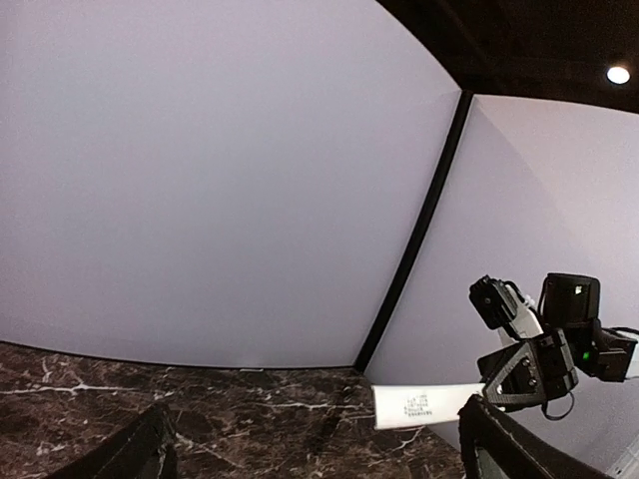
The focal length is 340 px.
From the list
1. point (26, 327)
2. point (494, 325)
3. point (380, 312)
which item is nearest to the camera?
point (494, 325)

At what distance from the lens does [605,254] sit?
582 mm

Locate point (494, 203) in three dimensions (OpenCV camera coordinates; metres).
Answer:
(0.501, -0.103, 0.841)

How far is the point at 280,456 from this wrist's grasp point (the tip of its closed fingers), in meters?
0.520

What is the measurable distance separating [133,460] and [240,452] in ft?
1.687

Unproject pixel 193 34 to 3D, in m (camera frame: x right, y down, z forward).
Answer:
(-0.208, -0.365, 0.506)

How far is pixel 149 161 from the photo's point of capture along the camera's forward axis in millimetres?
539

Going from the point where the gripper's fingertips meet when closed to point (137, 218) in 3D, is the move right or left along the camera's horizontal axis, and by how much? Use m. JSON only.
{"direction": "left", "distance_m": 0.311}

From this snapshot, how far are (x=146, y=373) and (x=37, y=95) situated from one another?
53.7 cm

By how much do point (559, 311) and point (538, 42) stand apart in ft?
8.079

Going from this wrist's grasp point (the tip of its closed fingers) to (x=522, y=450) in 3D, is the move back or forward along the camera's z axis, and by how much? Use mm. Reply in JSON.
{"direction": "back", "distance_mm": 35}

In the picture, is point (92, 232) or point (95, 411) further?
point (92, 232)

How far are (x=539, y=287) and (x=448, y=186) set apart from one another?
0.410 metres

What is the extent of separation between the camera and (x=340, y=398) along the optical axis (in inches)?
30.50

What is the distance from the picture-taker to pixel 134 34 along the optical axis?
450 mm

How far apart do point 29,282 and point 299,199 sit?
1.881 feet

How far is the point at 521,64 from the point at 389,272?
2244 mm

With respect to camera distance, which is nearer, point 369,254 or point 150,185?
point 150,185

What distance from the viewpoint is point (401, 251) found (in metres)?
1.011

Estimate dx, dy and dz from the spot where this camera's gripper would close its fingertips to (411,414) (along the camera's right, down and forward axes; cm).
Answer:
(6.4, 6.1, 10.9)

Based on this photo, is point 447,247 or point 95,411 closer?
point 95,411

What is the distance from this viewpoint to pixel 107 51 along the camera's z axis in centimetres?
43.5

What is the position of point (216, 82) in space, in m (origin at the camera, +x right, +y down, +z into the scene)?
(-0.172, -0.287, 0.561)

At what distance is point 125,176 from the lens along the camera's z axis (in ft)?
1.714

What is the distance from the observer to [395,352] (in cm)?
98.0

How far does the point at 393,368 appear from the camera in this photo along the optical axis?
97.1 centimetres

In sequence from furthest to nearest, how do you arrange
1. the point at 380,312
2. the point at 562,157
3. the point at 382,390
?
the point at 380,312 > the point at 562,157 > the point at 382,390
